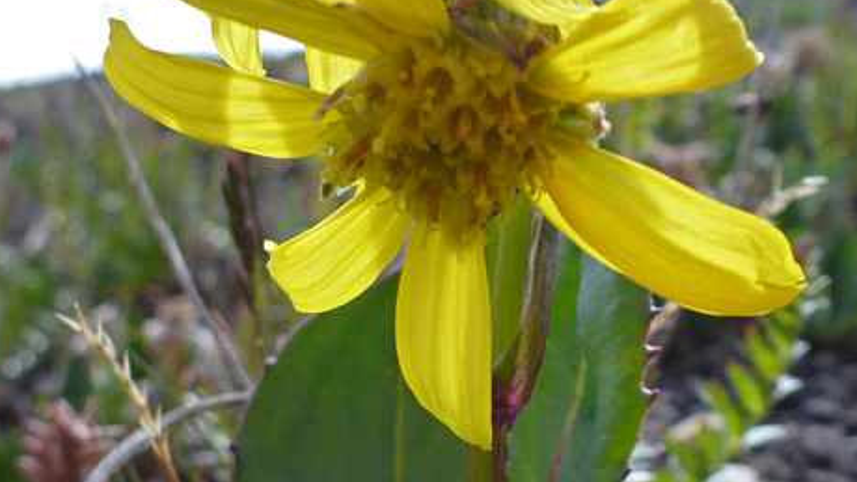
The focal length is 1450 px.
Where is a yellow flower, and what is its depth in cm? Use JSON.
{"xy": [453, 125], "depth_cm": 7.5}
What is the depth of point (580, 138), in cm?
7.9
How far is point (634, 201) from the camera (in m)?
0.076
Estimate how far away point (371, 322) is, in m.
0.107
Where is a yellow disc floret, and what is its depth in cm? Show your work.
Position in the image: (440, 131)
Endpoints: (325, 123), (546, 138)
Apparent size = sqrt((546 - 325)^2 + (138 - 123)^2) = 222 px
Real size ≈ 1.2 cm
Depth = focal length * real size / apparent size = 1450 * 1.2 / 222 = 7.8 cm
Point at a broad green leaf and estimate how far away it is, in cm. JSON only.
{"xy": [408, 456], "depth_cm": 10.6}
